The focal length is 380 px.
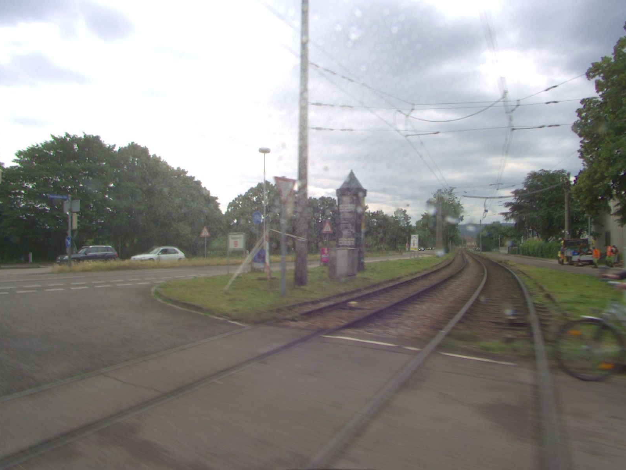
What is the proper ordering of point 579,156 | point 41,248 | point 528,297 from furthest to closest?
point 41,248 → point 579,156 → point 528,297

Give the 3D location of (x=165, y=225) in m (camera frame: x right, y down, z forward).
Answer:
(-19.06, -1.13, 50.63)

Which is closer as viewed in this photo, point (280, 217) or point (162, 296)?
point (162, 296)

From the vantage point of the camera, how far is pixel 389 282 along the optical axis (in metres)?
17.6

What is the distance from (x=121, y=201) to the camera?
4471cm

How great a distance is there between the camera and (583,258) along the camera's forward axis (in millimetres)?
32387

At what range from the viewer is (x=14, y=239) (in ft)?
153

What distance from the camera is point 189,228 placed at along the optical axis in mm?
50420

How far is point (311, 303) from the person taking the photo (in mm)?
10781

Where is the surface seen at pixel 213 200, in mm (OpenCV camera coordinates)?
(-14058, -4643, 55220)

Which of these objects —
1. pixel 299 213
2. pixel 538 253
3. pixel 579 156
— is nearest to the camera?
pixel 299 213

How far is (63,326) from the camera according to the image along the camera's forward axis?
6.98m

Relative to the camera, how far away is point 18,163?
1702 inches

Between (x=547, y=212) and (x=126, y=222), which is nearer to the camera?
(x=126, y=222)

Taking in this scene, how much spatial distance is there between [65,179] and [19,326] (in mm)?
40481

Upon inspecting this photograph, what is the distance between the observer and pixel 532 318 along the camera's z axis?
8669 mm

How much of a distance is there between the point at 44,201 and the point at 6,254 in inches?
278

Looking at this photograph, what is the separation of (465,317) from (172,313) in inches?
263

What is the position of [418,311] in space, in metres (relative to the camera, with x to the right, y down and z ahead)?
(2.78, 1.93, 9.92)

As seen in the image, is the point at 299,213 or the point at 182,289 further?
the point at 299,213

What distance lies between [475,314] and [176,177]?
4998cm

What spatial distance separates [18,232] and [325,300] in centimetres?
4245

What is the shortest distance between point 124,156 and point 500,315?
48543 mm
